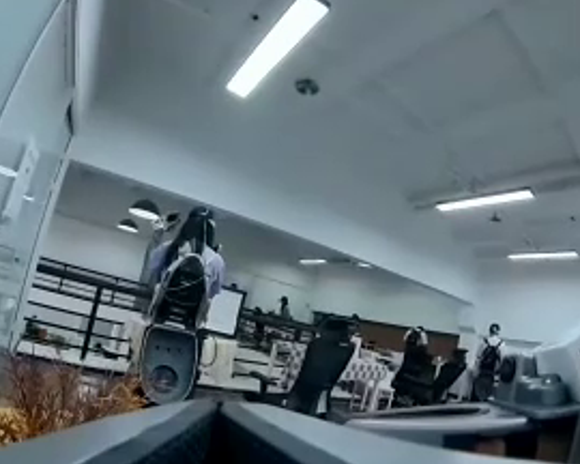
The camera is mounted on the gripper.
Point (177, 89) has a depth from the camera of 135.1 inches.
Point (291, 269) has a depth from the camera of 210.9 inches.
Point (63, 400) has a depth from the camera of 13.3 inches.
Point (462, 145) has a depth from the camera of 162.2 inches.
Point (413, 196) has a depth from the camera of 223.4 inches.
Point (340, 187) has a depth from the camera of 186.8 inches.
